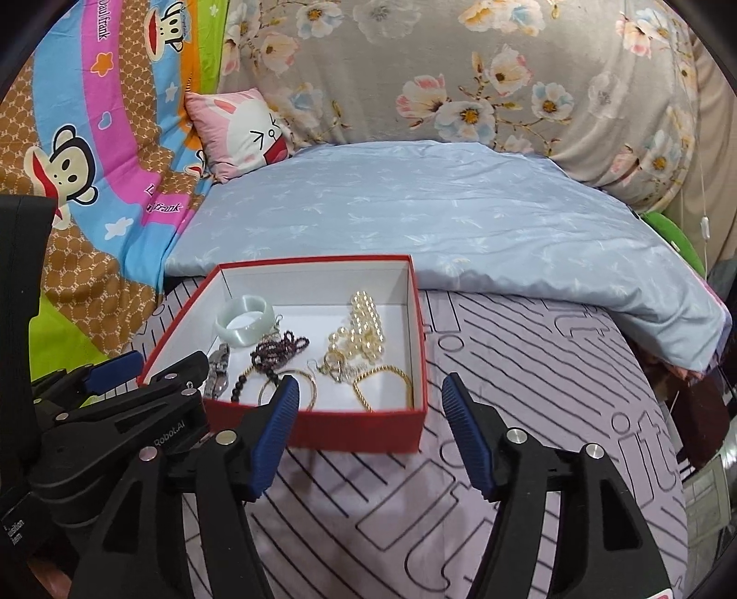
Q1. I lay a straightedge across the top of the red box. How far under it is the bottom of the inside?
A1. About 64 millimetres.

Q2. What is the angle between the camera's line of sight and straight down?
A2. About 51°.

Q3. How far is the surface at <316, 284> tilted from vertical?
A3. About 4°.

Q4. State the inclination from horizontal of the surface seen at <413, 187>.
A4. About 1°.

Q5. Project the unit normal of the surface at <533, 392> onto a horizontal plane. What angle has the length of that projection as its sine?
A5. About 0°.

